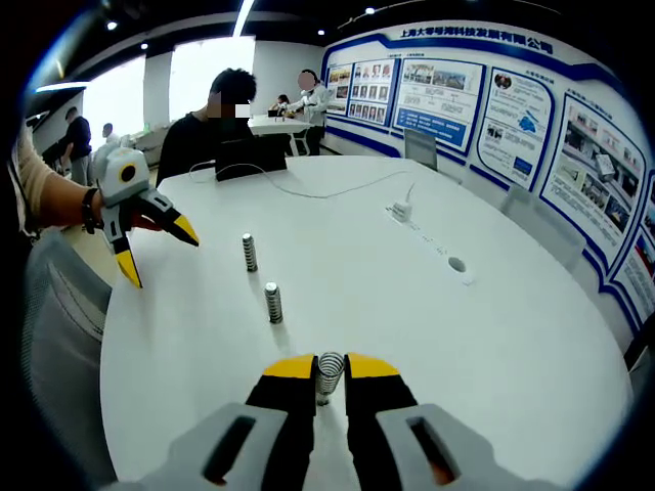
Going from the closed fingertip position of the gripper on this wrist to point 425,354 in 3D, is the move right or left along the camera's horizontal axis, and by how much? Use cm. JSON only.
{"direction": "right", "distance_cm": 10.6}

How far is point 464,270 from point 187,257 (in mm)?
485

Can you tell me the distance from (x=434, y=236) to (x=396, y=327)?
0.864 feet

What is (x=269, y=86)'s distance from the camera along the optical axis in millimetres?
3172

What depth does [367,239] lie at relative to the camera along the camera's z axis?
15.14 inches

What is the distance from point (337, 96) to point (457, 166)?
8.898 feet

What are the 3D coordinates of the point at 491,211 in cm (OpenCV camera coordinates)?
(62.4, -16.5, 66.1)

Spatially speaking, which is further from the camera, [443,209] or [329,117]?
[329,117]

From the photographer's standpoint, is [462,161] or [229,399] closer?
[229,399]

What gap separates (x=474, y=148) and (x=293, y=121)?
1981mm

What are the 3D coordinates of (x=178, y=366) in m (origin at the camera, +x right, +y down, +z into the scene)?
(-0.164, 0.121, 0.164)

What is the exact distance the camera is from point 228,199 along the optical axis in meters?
0.455

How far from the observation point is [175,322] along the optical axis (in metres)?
0.204

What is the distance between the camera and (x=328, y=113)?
142.79 inches

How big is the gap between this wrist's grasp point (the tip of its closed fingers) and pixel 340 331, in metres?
0.113

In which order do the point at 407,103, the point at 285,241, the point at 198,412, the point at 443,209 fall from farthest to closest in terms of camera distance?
the point at 407,103
the point at 443,209
the point at 285,241
the point at 198,412

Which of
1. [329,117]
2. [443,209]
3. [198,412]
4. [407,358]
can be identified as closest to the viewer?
[198,412]

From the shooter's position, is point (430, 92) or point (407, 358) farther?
point (430, 92)

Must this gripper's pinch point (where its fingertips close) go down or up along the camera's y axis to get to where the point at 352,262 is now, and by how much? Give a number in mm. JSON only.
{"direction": "up", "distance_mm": 48}

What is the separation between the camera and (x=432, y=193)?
25.70 inches

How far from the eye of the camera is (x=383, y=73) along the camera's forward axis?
214.2 centimetres

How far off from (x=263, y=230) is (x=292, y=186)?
0.715ft

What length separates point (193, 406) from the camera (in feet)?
0.447

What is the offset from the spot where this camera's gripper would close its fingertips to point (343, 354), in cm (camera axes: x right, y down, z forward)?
(0.8, 4.6, 8.7)

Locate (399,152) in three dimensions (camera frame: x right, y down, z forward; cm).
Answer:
(87.5, -129.4, 246.9)

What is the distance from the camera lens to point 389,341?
0.230 m

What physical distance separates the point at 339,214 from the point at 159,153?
4508 millimetres
